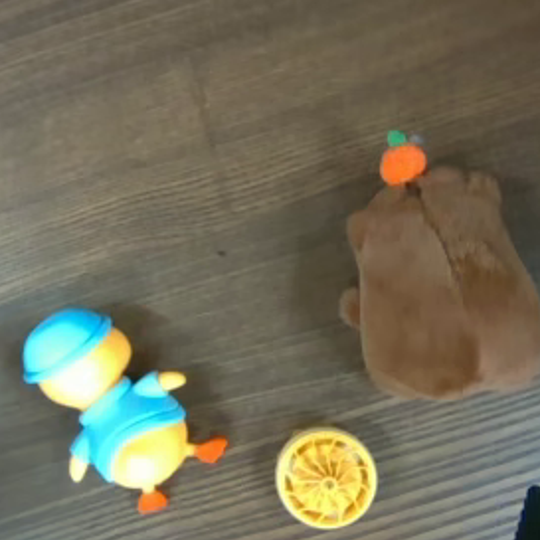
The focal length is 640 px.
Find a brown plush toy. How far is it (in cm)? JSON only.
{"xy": [444, 309], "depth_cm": 27.1}
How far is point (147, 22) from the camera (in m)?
0.379
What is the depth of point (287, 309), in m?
0.361
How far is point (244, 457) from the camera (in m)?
0.357
